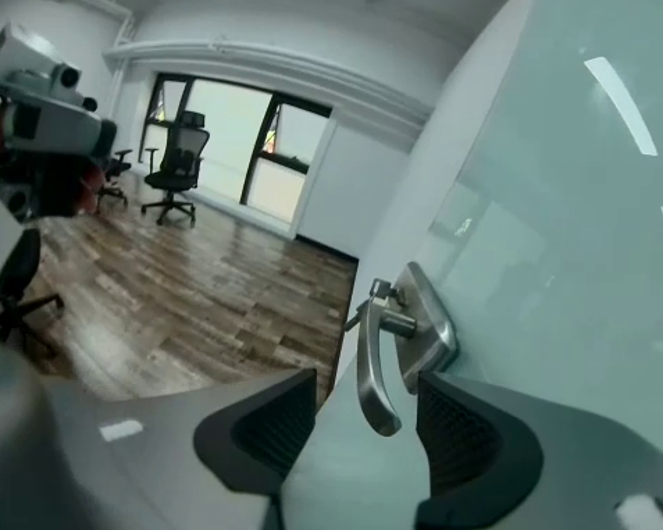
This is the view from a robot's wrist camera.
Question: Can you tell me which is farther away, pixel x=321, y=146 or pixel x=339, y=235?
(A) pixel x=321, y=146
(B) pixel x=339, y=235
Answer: B

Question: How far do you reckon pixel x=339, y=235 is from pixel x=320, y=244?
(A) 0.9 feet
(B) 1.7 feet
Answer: A

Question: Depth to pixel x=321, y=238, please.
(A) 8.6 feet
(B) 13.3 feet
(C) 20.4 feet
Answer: A

